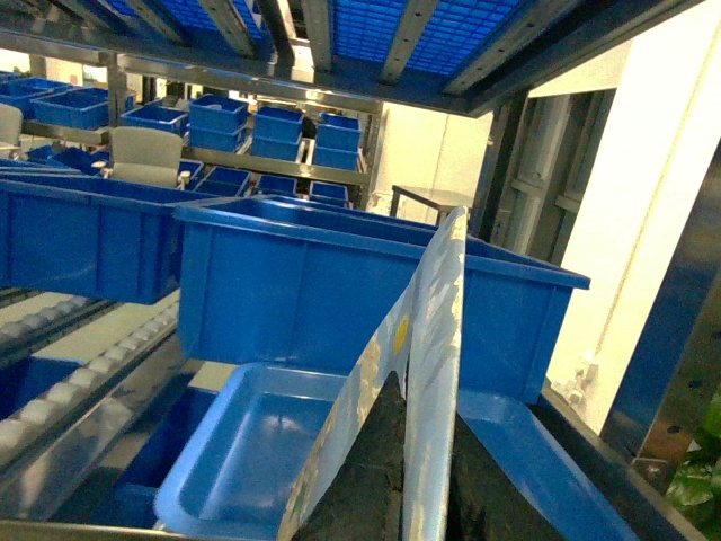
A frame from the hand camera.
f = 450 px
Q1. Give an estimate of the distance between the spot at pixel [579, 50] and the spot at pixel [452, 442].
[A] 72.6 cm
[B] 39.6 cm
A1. A

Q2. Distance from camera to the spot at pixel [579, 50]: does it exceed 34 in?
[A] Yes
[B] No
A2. B

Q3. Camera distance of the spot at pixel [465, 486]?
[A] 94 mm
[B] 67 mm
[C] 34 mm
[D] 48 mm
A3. B

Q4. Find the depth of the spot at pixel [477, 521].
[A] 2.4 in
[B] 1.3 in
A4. A

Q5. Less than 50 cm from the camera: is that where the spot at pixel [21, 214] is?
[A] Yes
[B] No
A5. B

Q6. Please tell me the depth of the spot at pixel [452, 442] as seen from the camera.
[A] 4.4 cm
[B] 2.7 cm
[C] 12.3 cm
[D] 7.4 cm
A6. D

